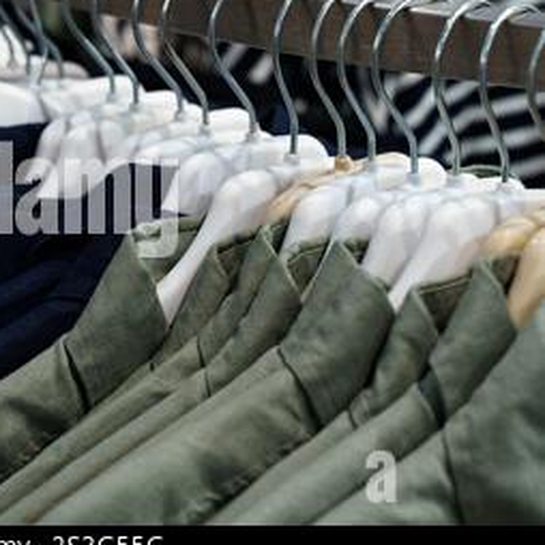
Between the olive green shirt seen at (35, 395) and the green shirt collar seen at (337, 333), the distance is 162 mm.
